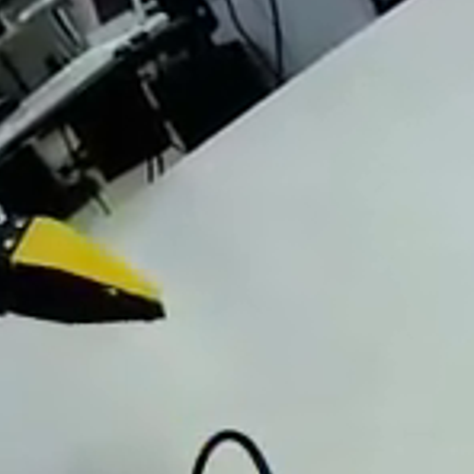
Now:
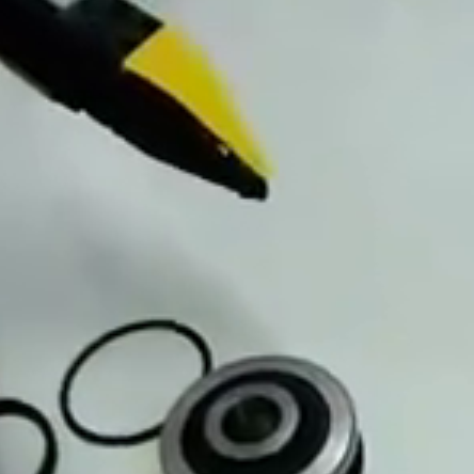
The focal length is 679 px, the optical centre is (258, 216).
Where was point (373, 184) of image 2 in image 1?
[446, 355]
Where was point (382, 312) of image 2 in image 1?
out of view
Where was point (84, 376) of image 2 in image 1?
out of view
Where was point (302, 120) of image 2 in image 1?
[361, 302]
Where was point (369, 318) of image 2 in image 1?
out of view
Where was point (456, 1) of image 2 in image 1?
[465, 122]
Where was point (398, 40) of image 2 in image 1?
[424, 184]
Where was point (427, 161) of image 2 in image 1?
out of view
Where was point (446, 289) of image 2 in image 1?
out of view
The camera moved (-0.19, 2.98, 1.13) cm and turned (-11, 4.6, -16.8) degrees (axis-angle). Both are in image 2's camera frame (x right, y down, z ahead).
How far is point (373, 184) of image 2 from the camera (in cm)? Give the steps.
Same point in image 1: (446, 355)
Lens distortion: too large to triangulate
Depth by eye ≈ 23.1 cm
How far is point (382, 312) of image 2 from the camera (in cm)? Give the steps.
Same point in image 1: out of view, so can't triangulate
Depth by eye ≈ 17.9 cm
